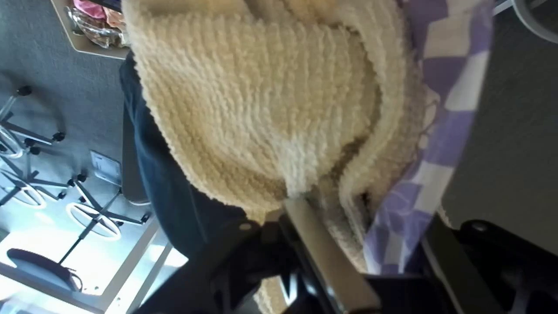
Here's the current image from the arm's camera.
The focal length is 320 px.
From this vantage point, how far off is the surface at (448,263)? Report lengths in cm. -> It's about 9.2 centimetres away.
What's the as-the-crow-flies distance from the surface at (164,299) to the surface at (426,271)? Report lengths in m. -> ~0.078 metres
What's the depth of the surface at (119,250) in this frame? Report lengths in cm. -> Maybe 389.8 centimetres.
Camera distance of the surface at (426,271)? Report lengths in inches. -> The camera is 4.0 inches from the surface at (426,271).
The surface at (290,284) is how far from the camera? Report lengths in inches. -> Estimated at 4.3 inches.
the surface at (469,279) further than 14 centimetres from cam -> no
